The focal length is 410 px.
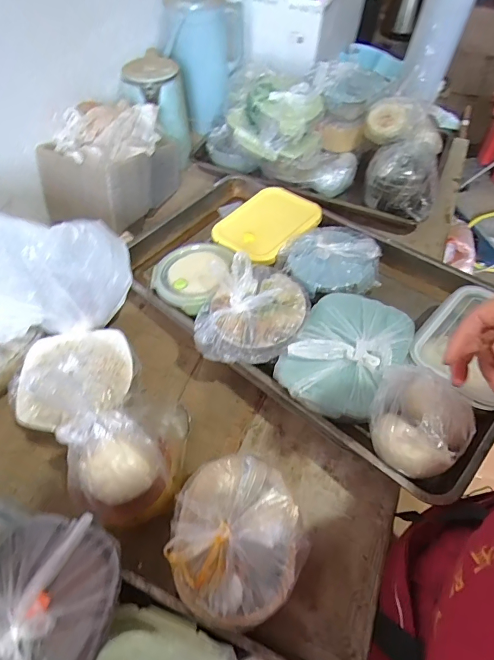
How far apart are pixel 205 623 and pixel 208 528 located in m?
0.092

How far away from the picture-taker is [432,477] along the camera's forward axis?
0.481 meters

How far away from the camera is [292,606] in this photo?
0.508 meters

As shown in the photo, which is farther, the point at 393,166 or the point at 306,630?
the point at 393,166

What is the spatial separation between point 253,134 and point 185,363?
20.31 inches

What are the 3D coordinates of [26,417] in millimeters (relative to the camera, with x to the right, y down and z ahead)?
(-310, 123, 580)

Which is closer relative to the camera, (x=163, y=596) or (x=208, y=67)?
(x=163, y=596)

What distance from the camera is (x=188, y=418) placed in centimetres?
62.5

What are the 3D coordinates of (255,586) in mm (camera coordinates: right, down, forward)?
(10, 274, 440)

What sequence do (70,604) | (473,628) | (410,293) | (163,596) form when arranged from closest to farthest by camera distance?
(473,628) → (70,604) → (163,596) → (410,293)

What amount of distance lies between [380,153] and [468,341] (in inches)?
26.45

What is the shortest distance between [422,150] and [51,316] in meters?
0.767

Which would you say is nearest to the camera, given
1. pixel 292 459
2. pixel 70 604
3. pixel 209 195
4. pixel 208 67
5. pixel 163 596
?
pixel 70 604

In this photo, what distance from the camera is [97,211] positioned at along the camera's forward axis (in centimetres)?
80.9

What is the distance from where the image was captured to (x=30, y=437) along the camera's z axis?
2.033 ft

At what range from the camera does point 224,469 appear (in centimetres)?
52.1

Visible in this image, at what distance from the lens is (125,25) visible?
99.7 centimetres

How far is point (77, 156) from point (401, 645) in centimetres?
81.7

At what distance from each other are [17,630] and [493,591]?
39.8cm

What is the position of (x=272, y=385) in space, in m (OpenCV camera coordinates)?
(0.036, 0.078, 0.582)

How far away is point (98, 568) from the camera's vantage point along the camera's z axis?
42.0cm

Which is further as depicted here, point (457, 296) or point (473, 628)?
point (457, 296)

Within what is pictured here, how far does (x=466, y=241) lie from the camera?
1.387 metres
